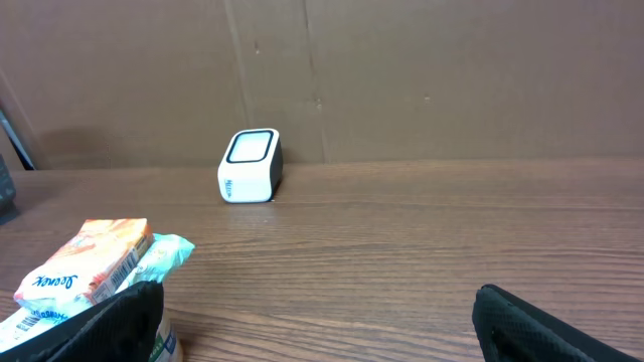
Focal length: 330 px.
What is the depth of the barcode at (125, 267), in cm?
21.1
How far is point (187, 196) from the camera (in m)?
0.593
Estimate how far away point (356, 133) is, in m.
0.617
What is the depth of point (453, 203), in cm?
46.3
